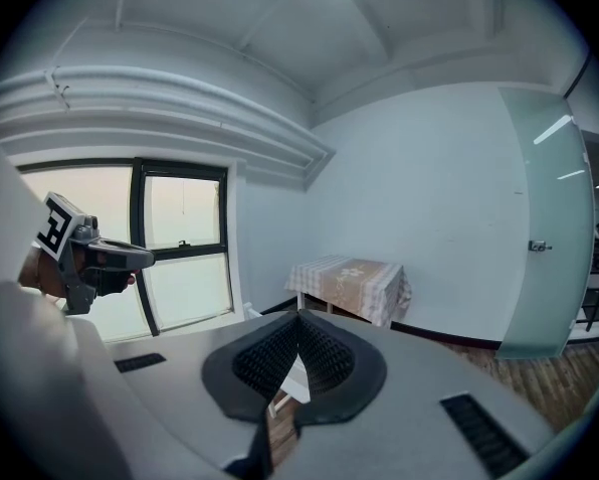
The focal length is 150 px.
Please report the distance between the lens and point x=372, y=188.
4.8 feet

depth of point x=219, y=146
4.0 feet

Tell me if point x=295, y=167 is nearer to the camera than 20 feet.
Yes

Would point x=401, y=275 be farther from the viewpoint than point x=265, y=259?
No

